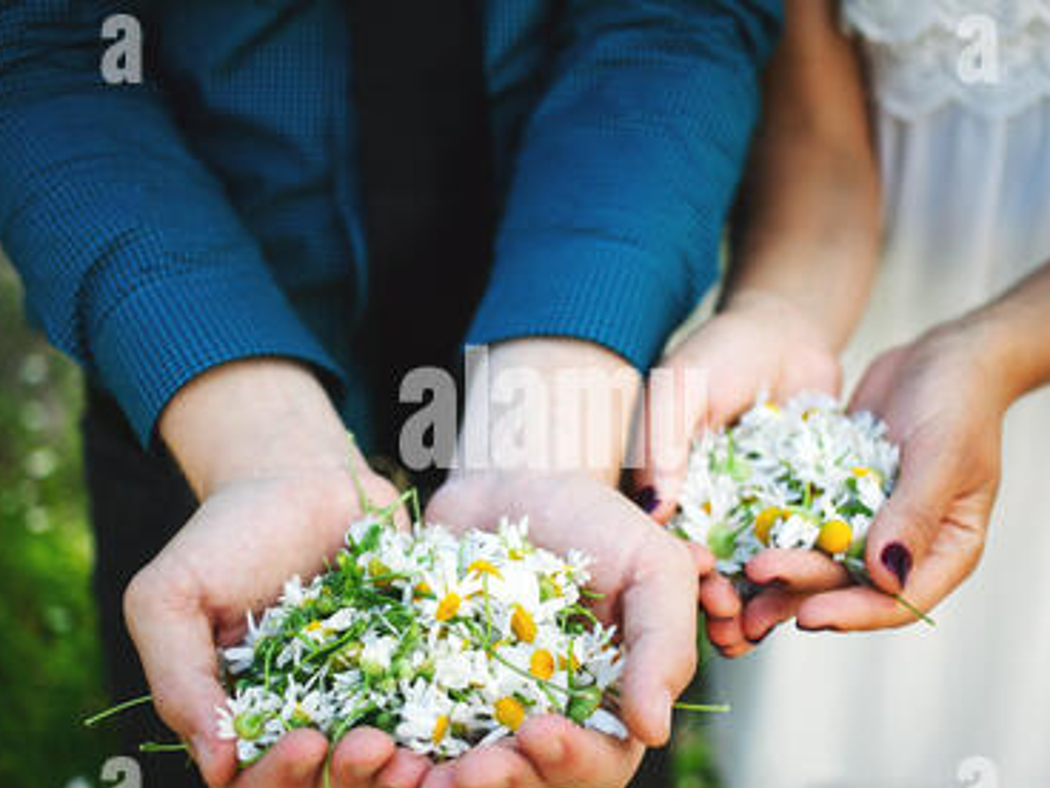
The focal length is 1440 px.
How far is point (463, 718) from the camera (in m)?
0.581
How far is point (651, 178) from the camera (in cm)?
69.9
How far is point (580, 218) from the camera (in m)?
0.698
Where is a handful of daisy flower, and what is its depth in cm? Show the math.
Position in the image: (423, 643)
Opposite edges: (226, 669), (612, 629)
Apparent size = sqrt((612 - 226)**2 + (669 - 629)**2) = 388 px
Physical size ~ 16.0 cm
Distance = focal length * physical size / apparent size = 1440 * 16.0 / 388 = 59.4 cm
